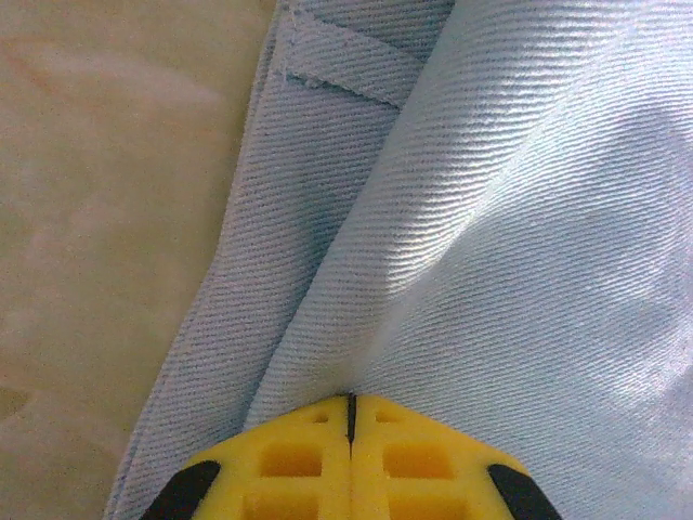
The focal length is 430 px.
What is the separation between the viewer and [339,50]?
8.8cm

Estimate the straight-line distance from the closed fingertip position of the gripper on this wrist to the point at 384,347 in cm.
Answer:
1.3

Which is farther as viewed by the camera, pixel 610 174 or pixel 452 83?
pixel 610 174

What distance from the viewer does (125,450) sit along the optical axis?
8.4 centimetres

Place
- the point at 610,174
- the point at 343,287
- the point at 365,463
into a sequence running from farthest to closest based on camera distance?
the point at 610,174, the point at 343,287, the point at 365,463

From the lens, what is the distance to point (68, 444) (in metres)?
0.08

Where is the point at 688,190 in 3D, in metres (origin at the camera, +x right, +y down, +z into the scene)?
(0.093, -0.019, 0.115)

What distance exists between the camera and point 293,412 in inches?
3.21

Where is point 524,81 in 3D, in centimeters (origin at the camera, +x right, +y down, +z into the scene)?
(3.2, -3.2, 7.7)

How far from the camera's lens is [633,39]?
3.89 inches

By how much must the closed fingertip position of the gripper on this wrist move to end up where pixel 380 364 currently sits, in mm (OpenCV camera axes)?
(7, -6, 1)

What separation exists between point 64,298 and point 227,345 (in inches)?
1.21

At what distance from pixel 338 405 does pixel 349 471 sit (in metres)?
0.02

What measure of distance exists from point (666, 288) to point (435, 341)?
0.07 meters

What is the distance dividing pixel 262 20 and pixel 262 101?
0.02 meters

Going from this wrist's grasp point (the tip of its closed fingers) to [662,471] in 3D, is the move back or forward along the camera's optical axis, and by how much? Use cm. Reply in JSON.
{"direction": "forward", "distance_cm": 3.6}

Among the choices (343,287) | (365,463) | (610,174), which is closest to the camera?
(365,463)

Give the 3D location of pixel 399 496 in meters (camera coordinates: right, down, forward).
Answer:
(0.007, 0.032, 0.057)

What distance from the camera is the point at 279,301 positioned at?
0.293ft

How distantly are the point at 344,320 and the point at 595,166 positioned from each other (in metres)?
0.08

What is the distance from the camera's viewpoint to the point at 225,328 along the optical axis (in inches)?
3.40

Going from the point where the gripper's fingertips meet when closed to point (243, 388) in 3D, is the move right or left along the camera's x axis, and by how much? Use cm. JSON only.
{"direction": "left", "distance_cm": 2.3}

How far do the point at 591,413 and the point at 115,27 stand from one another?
0.14m

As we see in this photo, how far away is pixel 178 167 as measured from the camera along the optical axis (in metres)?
0.08

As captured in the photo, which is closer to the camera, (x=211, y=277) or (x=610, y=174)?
(x=211, y=277)

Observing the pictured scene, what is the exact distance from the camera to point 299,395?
0.09m

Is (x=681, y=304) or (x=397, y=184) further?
(x=681, y=304)
